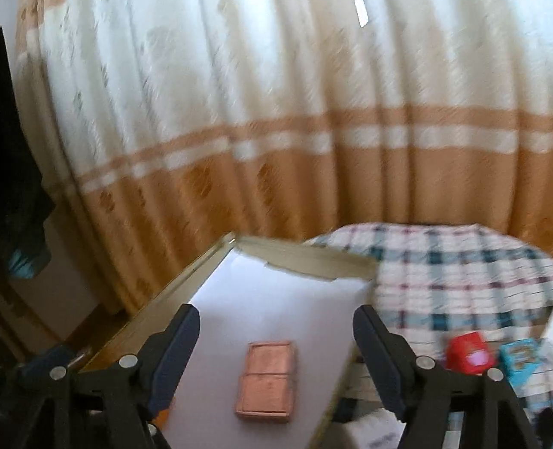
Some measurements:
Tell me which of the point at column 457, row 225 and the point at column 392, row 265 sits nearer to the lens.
point at column 392, row 265
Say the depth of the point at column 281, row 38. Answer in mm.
374
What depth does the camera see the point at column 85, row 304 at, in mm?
1071
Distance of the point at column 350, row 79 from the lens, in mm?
358
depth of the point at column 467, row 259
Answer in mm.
277
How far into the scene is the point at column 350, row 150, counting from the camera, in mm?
421
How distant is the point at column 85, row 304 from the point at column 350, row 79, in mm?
1472
